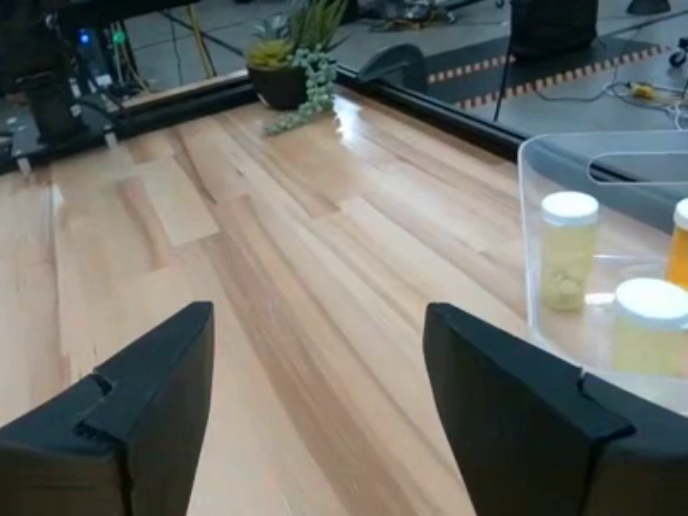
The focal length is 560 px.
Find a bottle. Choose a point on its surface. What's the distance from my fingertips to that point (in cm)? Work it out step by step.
Where the fingertips would meet: pixel (328, 321), depth ≈ 10.9 cm
Bottle: pixel (571, 207), depth ≈ 29.3 cm
Ahead = object depth - fingertip depth = 29.3 - 10.9 = 18.4 cm
Right of the fingertips ≈ 14.7 cm
Down from the fingertips ≈ -2.8 cm
Total distance = √(ahead² + right² + down²) = √(18.4² + 14.7² + (-2.8)²) = 23.7 cm
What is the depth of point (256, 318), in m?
0.357
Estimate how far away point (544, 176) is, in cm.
36.9
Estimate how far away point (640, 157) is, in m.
0.349
